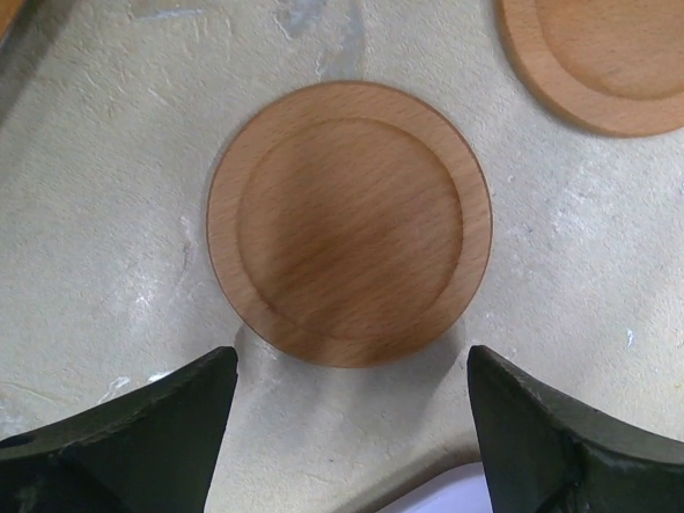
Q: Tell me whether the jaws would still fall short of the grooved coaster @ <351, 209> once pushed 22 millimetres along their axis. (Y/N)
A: Y
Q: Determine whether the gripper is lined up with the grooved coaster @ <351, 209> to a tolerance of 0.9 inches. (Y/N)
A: N
